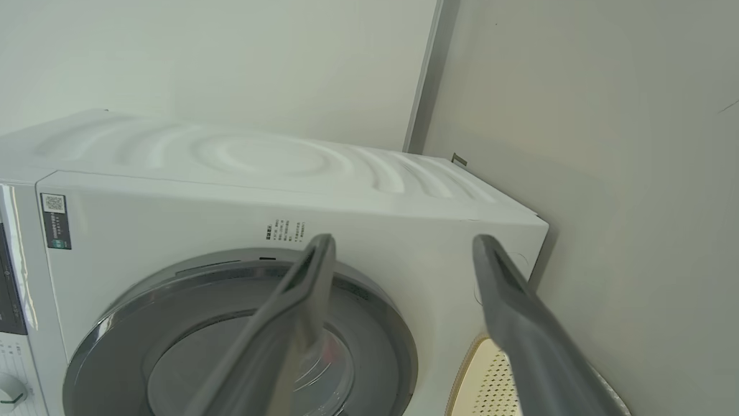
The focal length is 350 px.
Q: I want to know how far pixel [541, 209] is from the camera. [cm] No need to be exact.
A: 60 cm.
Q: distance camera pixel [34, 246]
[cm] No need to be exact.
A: 37 cm.
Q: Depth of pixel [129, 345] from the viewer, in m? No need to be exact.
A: Looks like 0.43 m.
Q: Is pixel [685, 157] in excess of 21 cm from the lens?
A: yep
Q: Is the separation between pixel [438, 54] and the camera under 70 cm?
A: nope
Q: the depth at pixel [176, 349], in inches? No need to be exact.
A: The camera is 19 in from pixel [176, 349].
